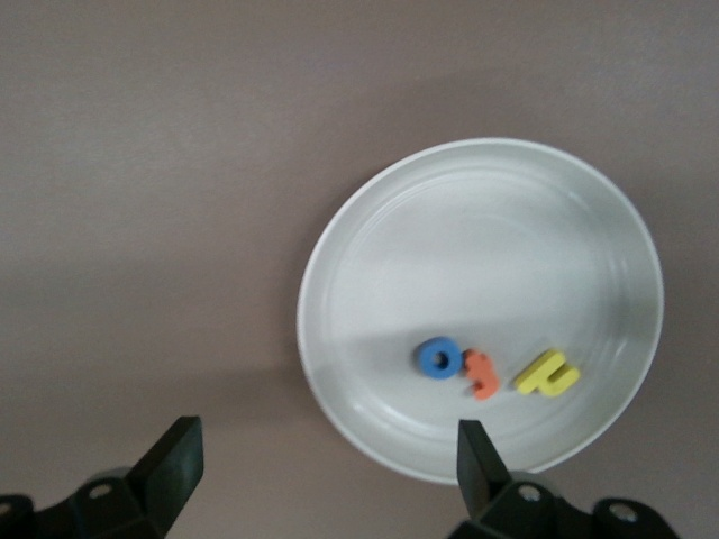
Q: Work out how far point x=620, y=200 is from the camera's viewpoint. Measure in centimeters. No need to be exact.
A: Around 22 cm.
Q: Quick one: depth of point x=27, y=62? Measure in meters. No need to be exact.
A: Around 0.23 m.
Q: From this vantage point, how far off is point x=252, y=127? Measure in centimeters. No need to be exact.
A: Around 24 cm.
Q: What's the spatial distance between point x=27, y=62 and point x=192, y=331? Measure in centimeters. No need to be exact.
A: Around 17 cm.
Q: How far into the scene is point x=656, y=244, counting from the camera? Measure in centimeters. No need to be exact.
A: Around 25 cm.
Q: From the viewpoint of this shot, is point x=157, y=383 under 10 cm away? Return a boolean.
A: False
